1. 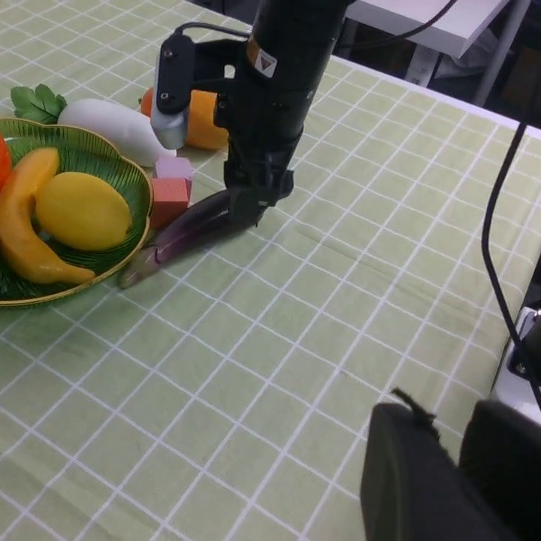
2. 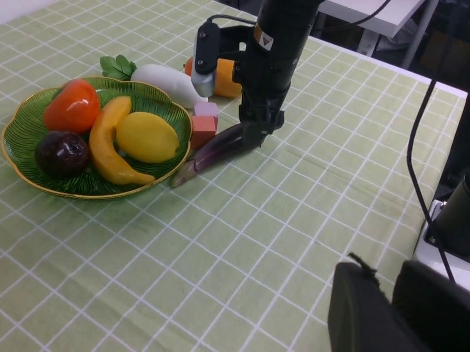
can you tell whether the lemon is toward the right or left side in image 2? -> Left
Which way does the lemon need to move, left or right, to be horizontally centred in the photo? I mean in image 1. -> Right
